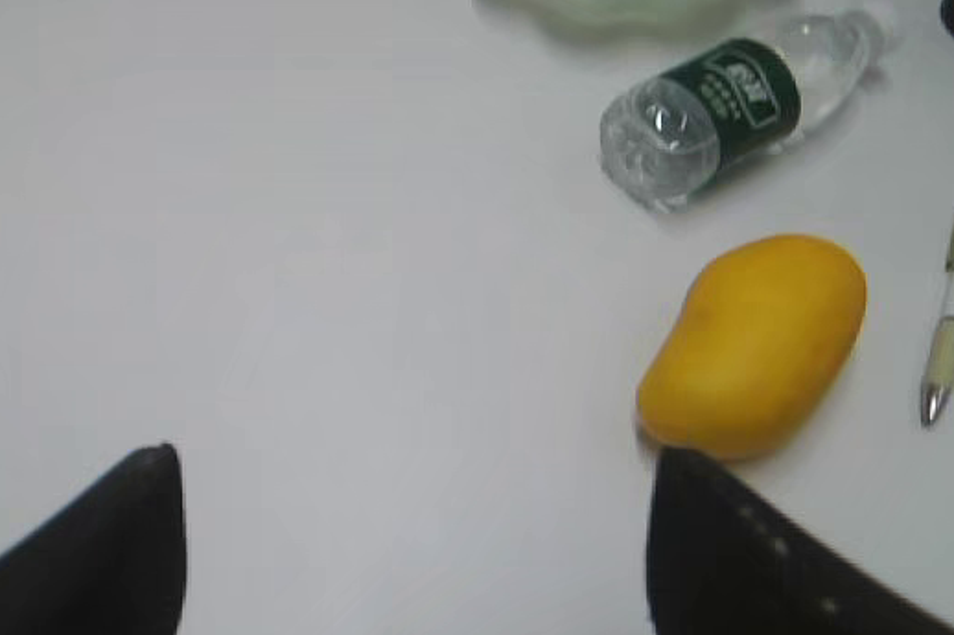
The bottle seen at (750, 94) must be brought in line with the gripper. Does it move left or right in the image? left
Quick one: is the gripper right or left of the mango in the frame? left
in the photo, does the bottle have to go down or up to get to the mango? down
